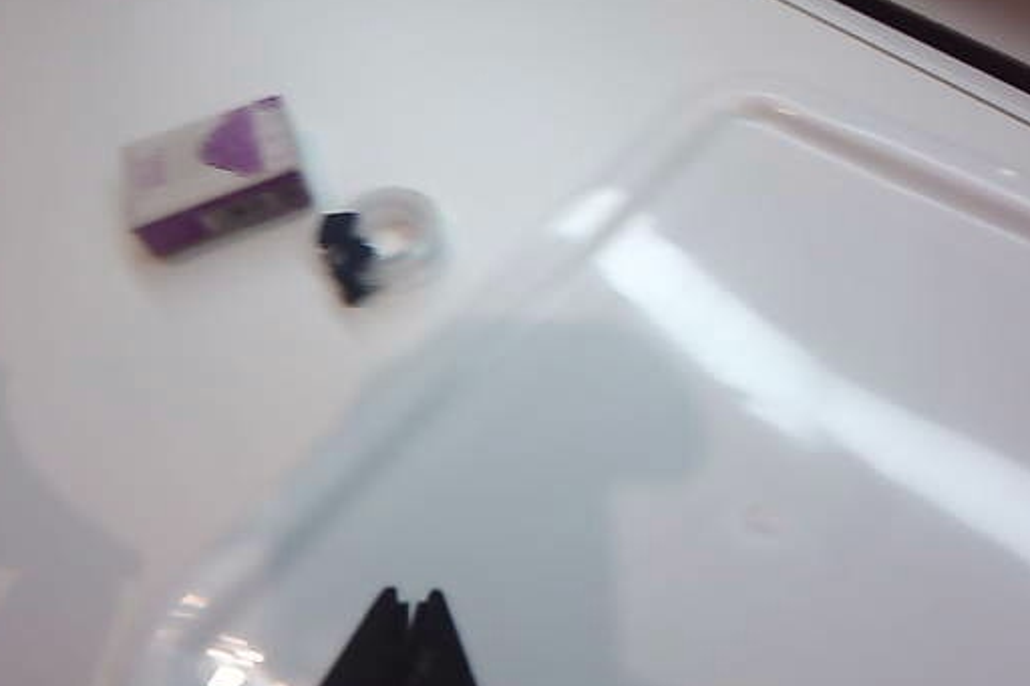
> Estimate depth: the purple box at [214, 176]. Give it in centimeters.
~39.0 cm.
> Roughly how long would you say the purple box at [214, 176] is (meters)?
~0.075 m.
